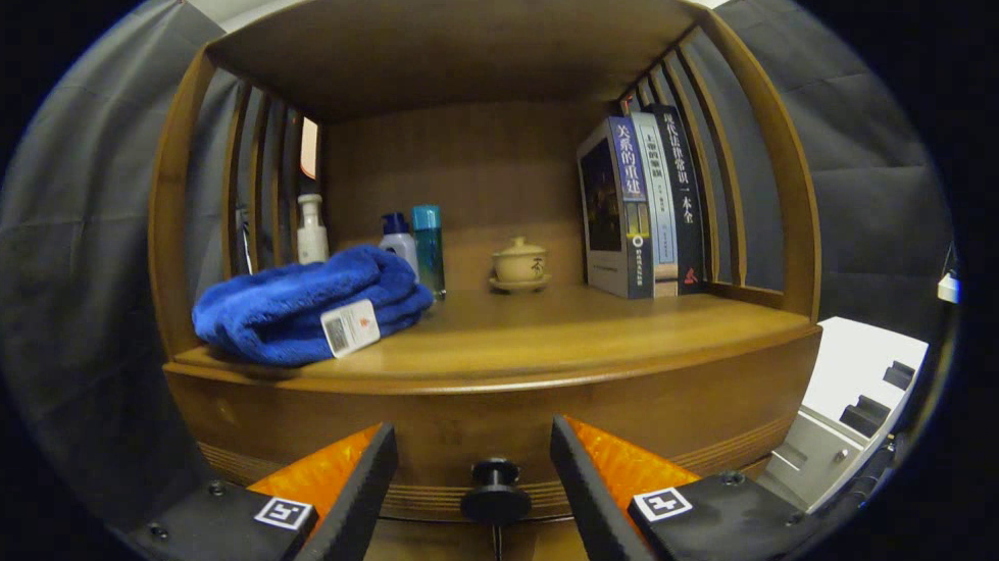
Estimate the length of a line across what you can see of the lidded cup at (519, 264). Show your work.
Physical span ≈ 7.8 cm
Endpoints: (491, 266), (546, 263)
Apparent span = √((546 - 491)² + (266 - 263)²) = 55 px
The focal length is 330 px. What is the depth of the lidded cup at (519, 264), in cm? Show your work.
Distance from the camera = focal length · physical span / apparent span = 330 · 7.8 / 55 = 46.8 cm
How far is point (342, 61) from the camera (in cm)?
31.6
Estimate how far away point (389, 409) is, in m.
0.181
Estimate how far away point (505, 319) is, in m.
0.313
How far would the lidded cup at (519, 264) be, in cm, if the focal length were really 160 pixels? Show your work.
Distance from the camera = focal length · physical span / apparent span = 160 · 7.8 / 55 = 22.7 cm
